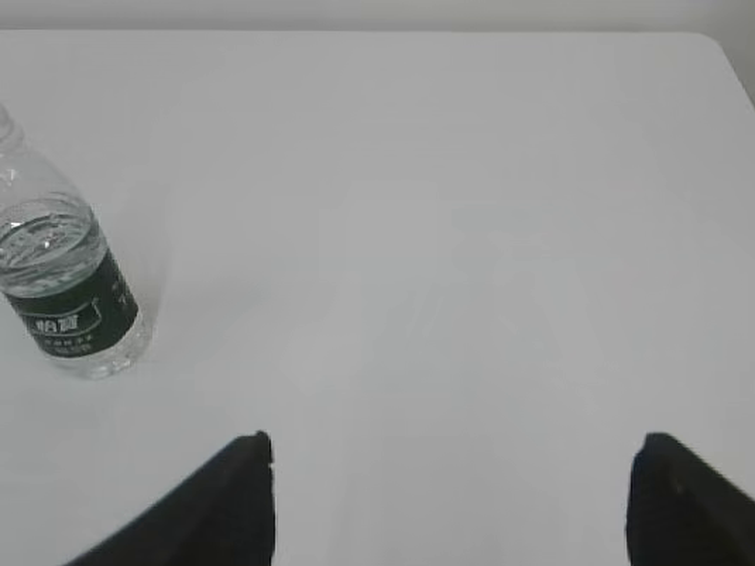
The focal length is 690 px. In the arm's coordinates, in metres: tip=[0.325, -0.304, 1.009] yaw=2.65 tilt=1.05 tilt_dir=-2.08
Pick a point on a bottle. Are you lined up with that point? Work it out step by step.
Bottle: at (64, 275)
Where the gripper would land, going straight down: below the picture
Offset right in the picture ~ -0.190 m
Offset up in the picture ~ 0.184 m
Picture right, in the arm's axes = (cos(yaw), sin(yaw)) = (cos(2.65), sin(2.65)) = (-0.882, 0.472)
Picture up, in the arm's axes = (-sin(yaw), cos(yaw)) = (-0.472, -0.882)
Move = offset right * picture right + offset up * picture up = -0.190 * (-0.882, 0.472) + 0.184 * (-0.472, -0.882) = (0.081, -0.252) m
Goal = tip + move = (0.325, -0.304) + (0.081, -0.252) = (0.406, -0.556) m
Length of the move = sqrt(0.081**2 + (-0.252)**2) = 0.265 m
Lined up (within 0.02 m)? 0.265 >= 0.02, so no
